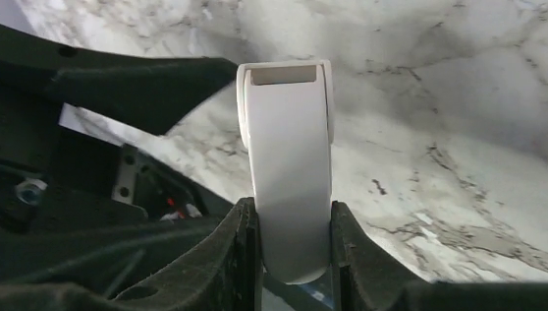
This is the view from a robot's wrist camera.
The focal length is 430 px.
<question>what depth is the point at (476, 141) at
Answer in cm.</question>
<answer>14.7 centimeters.</answer>
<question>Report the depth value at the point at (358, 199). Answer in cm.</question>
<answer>22.8 centimeters.</answer>
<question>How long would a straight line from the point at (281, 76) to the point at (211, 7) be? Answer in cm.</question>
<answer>12.0 centimeters.</answer>
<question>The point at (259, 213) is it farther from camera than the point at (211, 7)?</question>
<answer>No.</answer>
